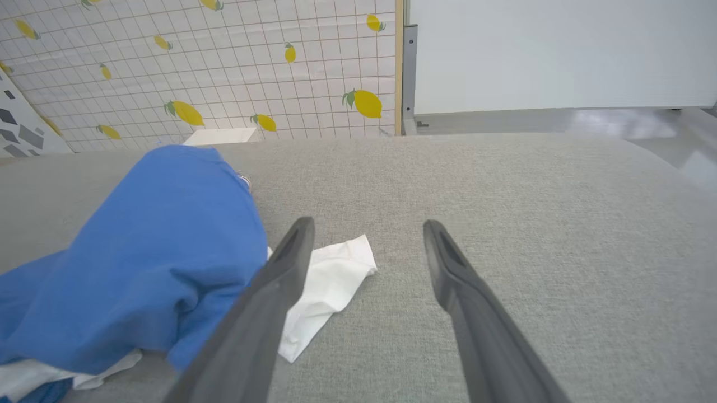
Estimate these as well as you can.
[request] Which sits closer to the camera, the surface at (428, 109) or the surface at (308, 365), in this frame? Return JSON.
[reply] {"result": "surface at (308, 365)"}
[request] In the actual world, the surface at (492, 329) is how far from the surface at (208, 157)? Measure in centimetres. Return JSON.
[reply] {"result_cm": 24.6}
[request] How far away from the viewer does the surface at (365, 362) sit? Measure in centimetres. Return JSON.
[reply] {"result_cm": 16.6}
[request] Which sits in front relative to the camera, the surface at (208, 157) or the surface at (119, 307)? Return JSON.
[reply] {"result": "surface at (119, 307)"}
